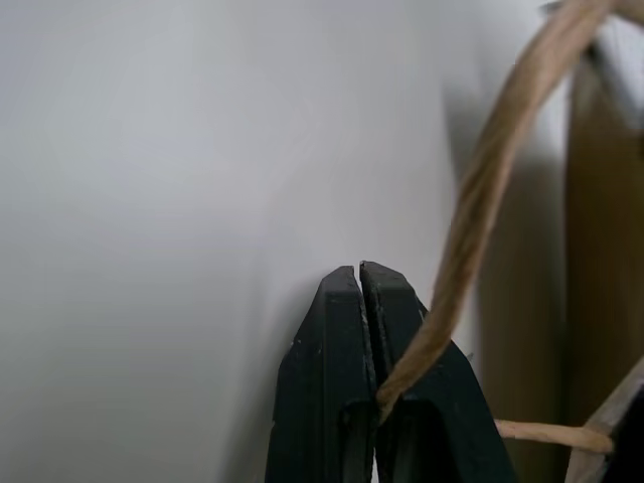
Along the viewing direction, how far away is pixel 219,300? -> From the viewpoint of this photo, pixel 219,300 is 8.5cm away.
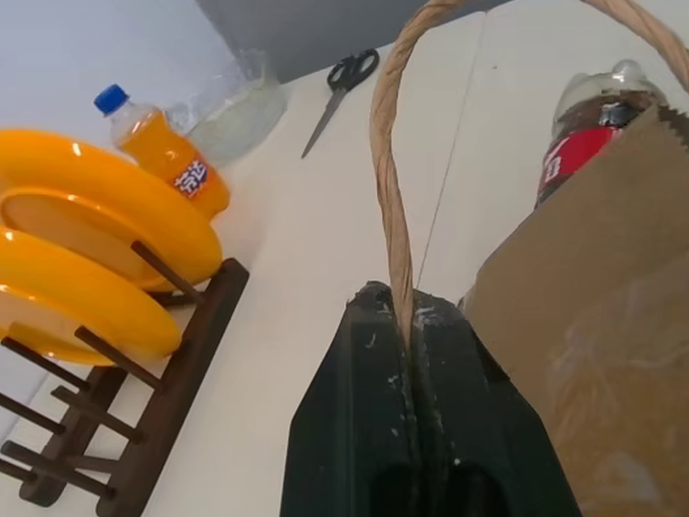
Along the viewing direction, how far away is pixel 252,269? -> From the viewpoint of this photo, pixel 252,269 is 42.8cm away.
